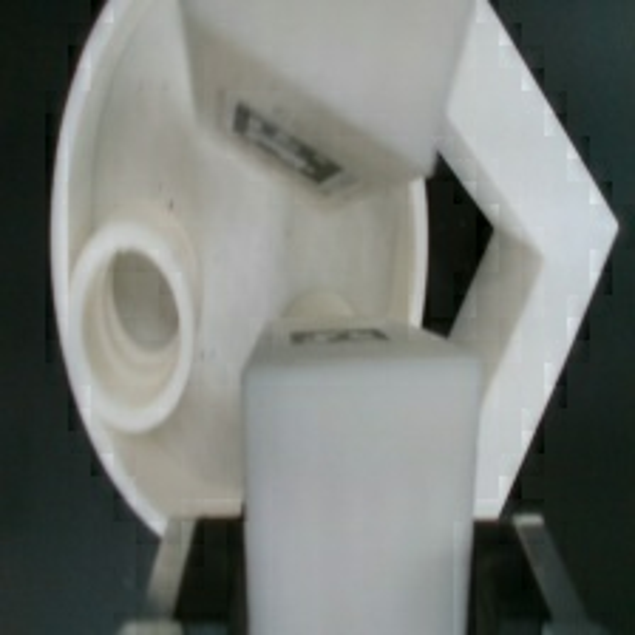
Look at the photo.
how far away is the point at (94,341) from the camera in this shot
Approximately 12.7 centimeters.
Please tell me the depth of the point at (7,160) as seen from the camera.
Approximately 13.6 centimeters.
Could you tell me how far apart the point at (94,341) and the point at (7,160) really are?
Approximately 4.4 centimeters.
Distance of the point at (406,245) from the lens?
Approximately 14.1 centimeters.
